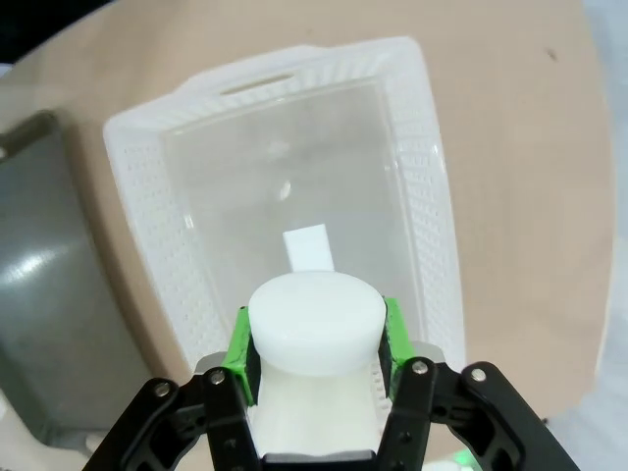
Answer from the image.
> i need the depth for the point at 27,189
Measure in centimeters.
About 27.7 cm.
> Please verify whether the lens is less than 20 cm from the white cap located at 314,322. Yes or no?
Yes.
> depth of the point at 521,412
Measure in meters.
About 0.086 m.
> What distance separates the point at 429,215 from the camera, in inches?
About 10.0 in.
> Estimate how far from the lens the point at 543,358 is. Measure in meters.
About 0.356 m.
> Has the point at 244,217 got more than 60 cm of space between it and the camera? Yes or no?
No.
